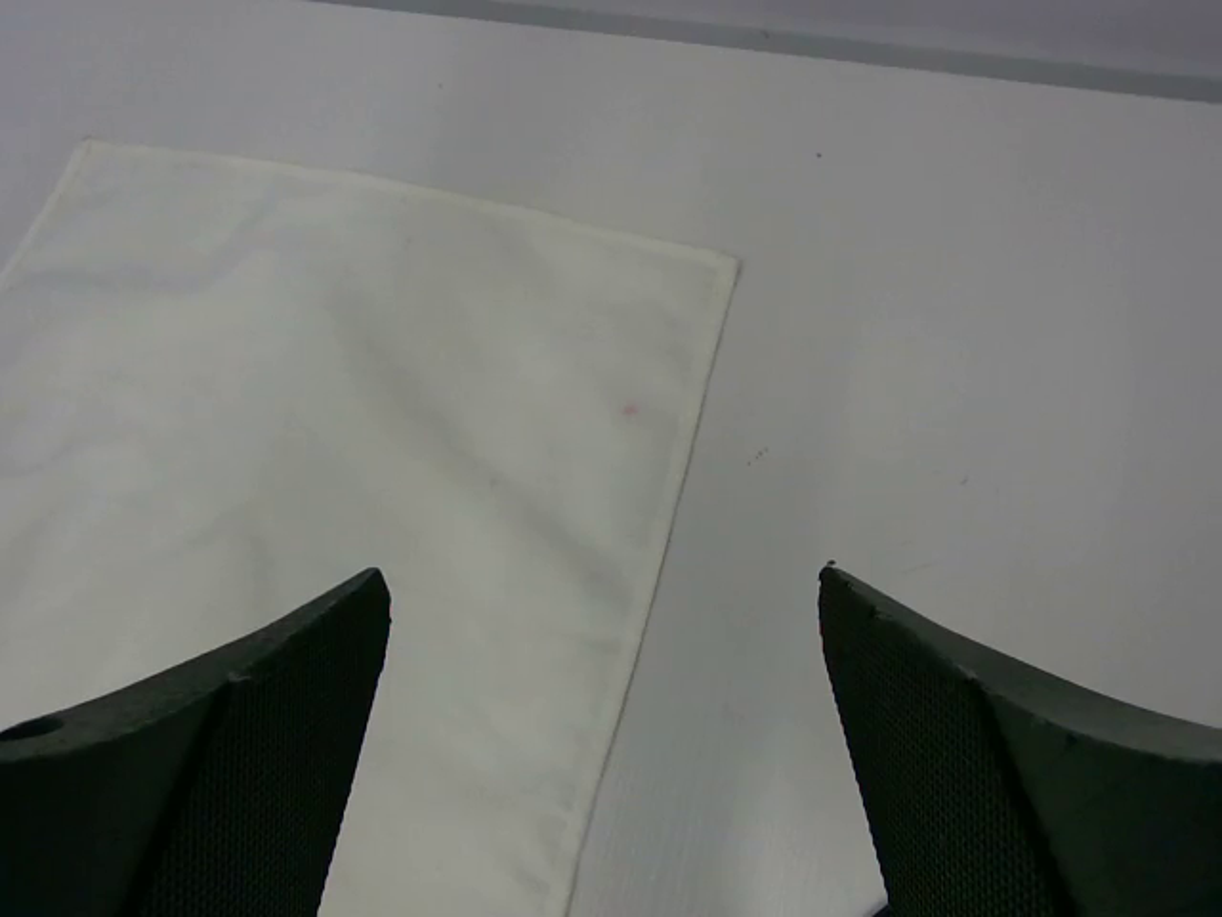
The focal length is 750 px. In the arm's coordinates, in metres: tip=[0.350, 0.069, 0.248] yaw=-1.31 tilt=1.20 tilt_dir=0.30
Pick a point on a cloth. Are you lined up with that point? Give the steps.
Cloth: at (287, 377)
Spot straight below the gripper: (654, 657)
Error right in the image ~ -0.213 m
Error up in the image ~ 0.164 m
Image right, in the arm's axes = (cos(yaw), sin(yaw)) = (cos(-1.31), sin(-1.31)) = (0.258, -0.966)
Image up, in the arm's axes = (-sin(yaw), cos(yaw)) = (0.966, 0.258)
Move = error right * image right + error up * image up = -0.213 * (0.258, -0.966) + 0.164 * (0.966, 0.258) = (0.103, 0.248) m
Target = tip + move = (0.350, 0.069) + (0.103, 0.248) = (0.453, 0.317) m
Length of the move = sqrt(0.103**2 + 0.248**2) = 0.269 m
Lined up (within 0.02 m)? 0.269 >= 0.02, so no
